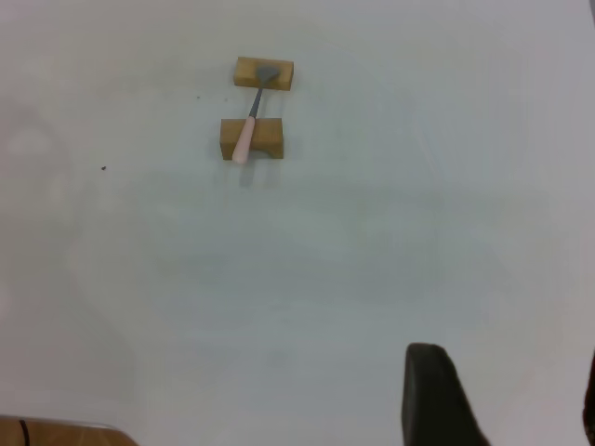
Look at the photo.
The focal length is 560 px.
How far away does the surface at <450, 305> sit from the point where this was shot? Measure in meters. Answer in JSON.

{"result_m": 0.505}

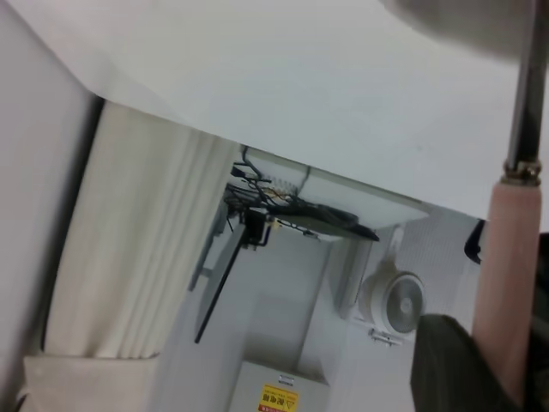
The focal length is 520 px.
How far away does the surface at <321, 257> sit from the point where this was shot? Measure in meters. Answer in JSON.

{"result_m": 2.683}

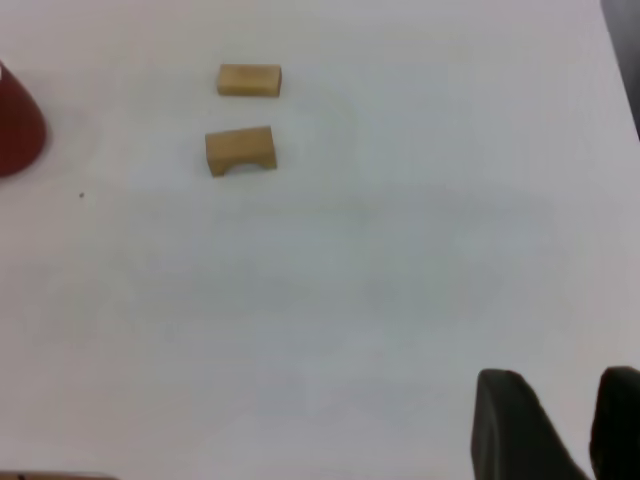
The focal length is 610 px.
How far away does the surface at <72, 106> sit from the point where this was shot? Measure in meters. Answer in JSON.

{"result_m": 0.620}

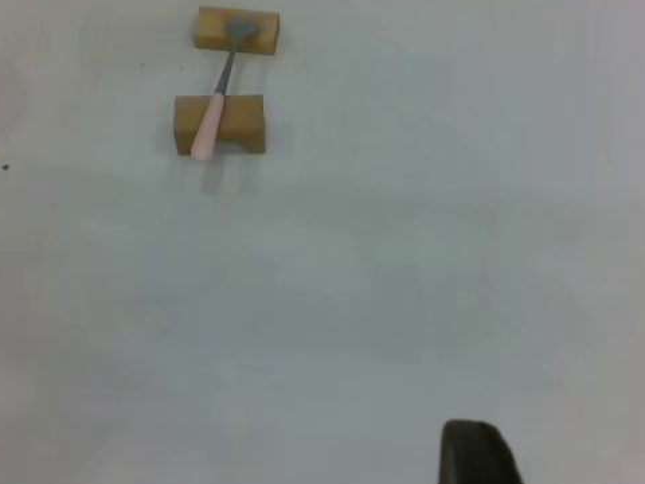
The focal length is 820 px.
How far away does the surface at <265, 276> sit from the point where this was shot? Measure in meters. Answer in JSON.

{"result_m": 0.534}

